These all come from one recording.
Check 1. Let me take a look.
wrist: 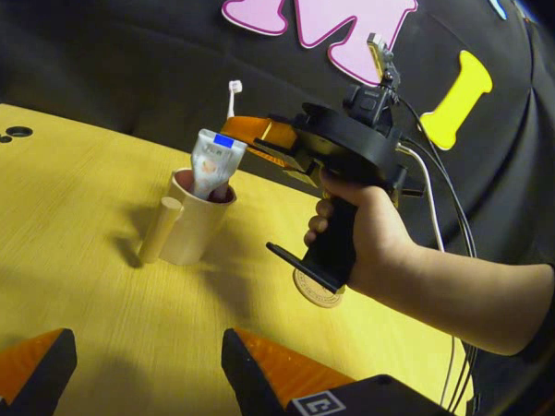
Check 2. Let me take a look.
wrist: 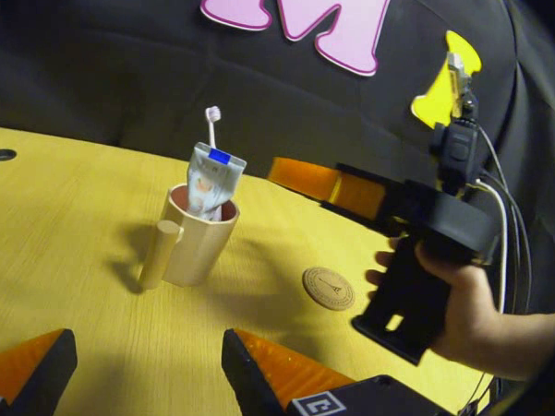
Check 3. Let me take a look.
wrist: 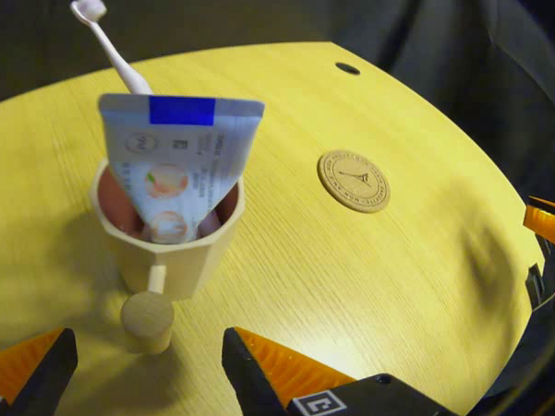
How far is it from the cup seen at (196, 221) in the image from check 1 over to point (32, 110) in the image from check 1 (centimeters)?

52.6

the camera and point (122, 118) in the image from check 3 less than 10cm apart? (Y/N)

Y

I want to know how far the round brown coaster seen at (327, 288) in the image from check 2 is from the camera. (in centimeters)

42.0

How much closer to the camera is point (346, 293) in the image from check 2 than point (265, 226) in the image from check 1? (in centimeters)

8.1

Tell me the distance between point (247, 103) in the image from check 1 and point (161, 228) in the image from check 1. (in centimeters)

38.3

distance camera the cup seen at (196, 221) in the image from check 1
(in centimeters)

30.0

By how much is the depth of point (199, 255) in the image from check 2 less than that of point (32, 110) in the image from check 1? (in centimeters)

15.8

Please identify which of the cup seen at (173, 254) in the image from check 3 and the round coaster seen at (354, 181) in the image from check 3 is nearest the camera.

cup

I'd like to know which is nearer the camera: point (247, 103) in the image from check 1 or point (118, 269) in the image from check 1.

point (118, 269) in the image from check 1

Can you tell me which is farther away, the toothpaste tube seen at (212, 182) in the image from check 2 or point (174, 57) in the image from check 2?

point (174, 57) in the image from check 2

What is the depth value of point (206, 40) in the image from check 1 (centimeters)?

43.1

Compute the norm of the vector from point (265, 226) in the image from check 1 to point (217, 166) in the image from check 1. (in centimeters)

24.2

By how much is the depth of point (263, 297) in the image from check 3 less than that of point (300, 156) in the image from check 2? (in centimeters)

42.6

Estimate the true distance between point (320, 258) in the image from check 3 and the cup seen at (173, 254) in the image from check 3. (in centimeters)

16.7

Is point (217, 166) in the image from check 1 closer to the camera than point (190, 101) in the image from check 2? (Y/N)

Y

